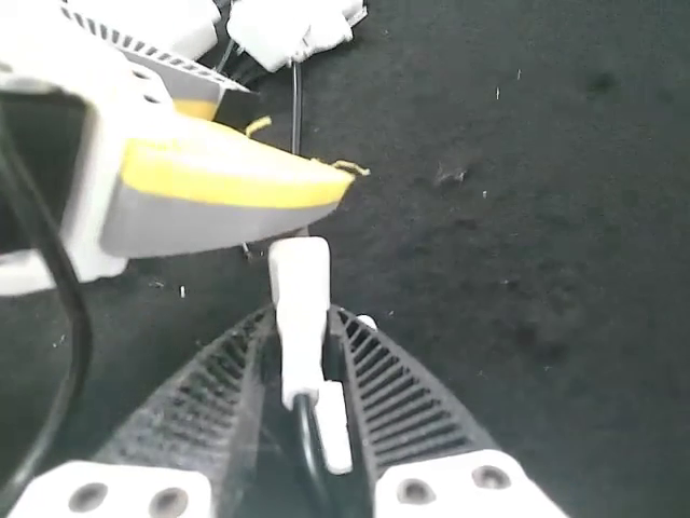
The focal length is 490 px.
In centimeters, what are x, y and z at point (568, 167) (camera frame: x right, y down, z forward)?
(11.1, -4.0, 23.7)

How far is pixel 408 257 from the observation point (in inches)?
8.30

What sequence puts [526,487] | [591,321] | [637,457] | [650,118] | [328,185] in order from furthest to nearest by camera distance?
1. [650,118]
2. [591,321]
3. [637,457]
4. [328,185]
5. [526,487]

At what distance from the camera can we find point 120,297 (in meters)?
0.197

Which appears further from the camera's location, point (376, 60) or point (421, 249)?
point (376, 60)

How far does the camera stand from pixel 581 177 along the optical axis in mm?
235

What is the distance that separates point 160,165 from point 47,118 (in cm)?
1.7

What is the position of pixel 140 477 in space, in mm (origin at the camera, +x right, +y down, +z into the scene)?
(-29, 33, 73)

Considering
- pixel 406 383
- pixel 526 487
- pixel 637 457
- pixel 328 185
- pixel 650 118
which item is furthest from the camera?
pixel 650 118

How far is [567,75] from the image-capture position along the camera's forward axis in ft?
0.869

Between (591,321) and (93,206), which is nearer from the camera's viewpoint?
(93,206)

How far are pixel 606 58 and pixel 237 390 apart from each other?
27.9 centimetres

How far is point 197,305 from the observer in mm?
197

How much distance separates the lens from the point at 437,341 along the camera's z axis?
19.5 cm

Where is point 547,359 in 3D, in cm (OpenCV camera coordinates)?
(8.2, 4.3, 19.4)

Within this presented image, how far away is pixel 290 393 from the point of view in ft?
0.380

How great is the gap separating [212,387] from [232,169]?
0.042m

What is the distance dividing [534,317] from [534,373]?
23 mm

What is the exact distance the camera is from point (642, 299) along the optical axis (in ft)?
0.682

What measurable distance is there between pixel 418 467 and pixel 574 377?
0.141 metres

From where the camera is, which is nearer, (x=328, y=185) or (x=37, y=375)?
(x=328, y=185)

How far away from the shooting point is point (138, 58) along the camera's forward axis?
0.435 feet

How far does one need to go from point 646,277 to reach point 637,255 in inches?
0.43
